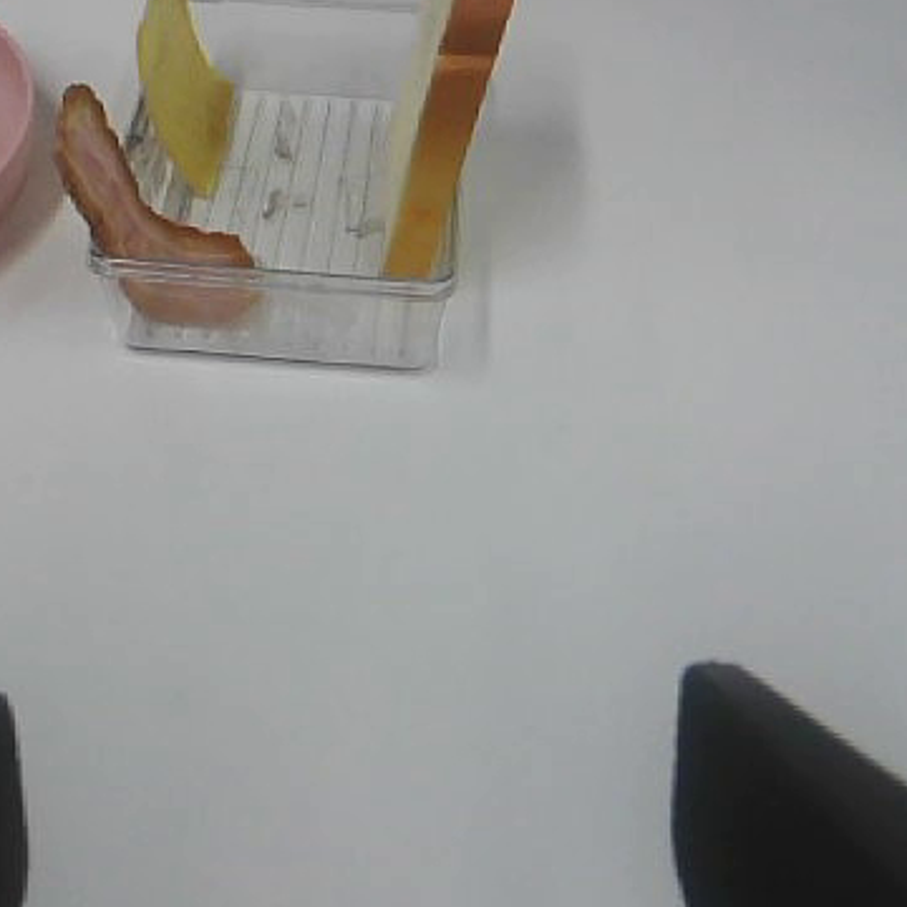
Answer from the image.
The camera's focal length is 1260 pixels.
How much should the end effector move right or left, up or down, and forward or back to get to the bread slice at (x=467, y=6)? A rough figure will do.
Right by 51mm, up by 57mm, forward by 333mm
